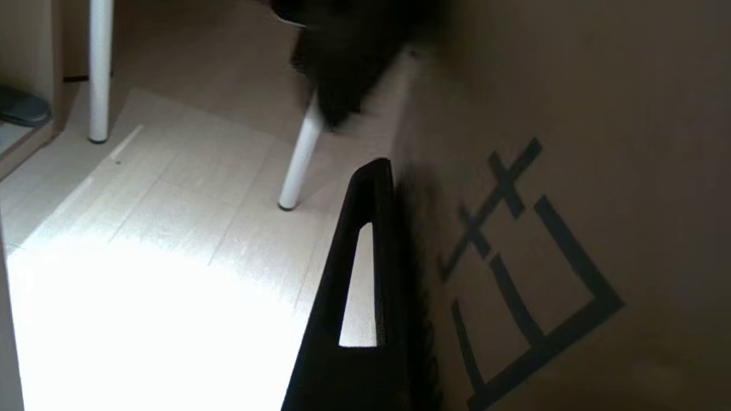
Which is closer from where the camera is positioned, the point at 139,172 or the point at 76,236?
the point at 76,236

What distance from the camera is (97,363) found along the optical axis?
2.950 feet

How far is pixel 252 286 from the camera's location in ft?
3.696

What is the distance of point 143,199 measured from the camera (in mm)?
1174

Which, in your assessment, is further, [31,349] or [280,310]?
[280,310]

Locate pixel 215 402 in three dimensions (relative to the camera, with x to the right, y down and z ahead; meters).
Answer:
(-0.255, 0.335, 0.930)

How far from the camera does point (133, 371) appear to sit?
91.2 centimetres

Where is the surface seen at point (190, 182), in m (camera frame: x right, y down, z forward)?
(-0.401, -0.051, 1.257)

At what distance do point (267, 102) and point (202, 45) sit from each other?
0.989 ft

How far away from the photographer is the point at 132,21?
1642mm

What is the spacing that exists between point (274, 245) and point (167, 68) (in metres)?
0.666

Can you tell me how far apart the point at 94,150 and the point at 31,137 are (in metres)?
0.126

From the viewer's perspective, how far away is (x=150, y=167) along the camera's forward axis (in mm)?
1245

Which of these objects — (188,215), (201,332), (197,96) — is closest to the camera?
(201,332)

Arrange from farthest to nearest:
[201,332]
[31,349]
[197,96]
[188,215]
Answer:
[197,96] → [188,215] → [201,332] → [31,349]

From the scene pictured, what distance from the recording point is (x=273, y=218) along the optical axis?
128.2 cm

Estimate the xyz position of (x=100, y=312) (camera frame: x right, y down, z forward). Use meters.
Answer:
(-0.466, 0.189, 0.961)

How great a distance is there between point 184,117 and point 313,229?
0.452 metres

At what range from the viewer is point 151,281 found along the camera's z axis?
3.419 ft

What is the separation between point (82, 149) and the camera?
1.212 metres

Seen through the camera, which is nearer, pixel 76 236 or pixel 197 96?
pixel 76 236

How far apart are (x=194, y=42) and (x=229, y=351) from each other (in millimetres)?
1054

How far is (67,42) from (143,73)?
0.213 meters
